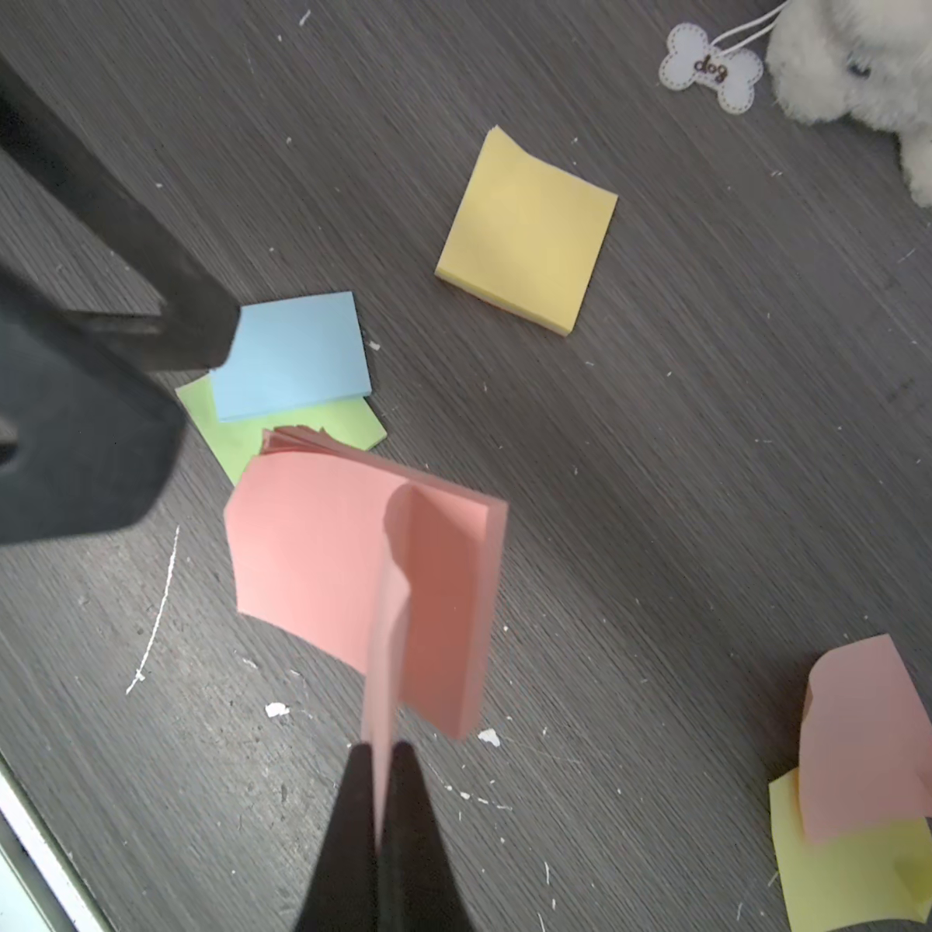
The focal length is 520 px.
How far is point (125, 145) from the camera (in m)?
0.28
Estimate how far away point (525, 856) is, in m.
0.25
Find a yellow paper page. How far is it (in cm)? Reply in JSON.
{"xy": [859, 878], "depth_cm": 24.5}
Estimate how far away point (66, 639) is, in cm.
25.5
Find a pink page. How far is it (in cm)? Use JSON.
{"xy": [874, 774], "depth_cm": 24.0}
